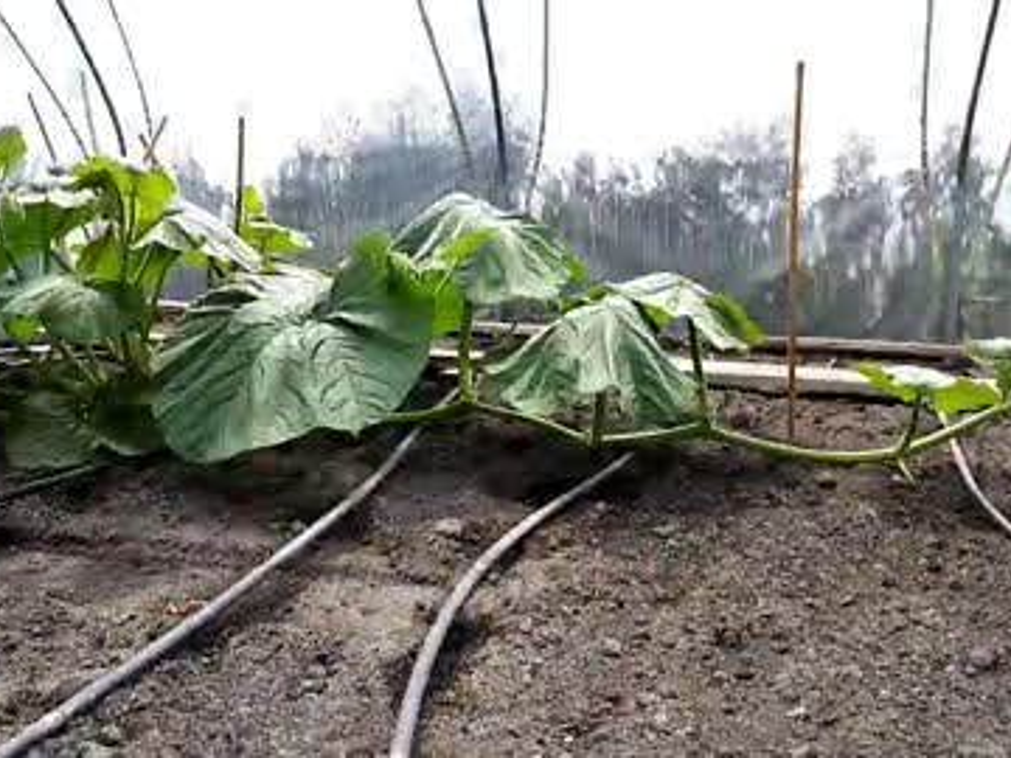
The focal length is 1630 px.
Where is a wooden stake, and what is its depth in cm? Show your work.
Location: (793, 265)
Opposite edges: (790, 439), (798, 63)
Size in the image = sqrt((798 - 790)^2 + (439 - 63)^2) = 376 px
Real size: about 58.9 cm
Depth = focal length * real size / size in the image = 1630 * 58.9 / 376 = 255.3 cm
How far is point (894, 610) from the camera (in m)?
2.099
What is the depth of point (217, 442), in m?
2.274
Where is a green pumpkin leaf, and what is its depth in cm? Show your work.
Location: (290, 357)
Opposite edges: (155, 408), (431, 307)
Size in the image = sqrt((431 - 155)^2 + (408 - 307)^2) = 294 px
Real size: about 42.8 cm
Depth = focal length * real size / size in the image = 1630 * 42.8 / 294 = 237.3 cm
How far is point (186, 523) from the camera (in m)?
2.383
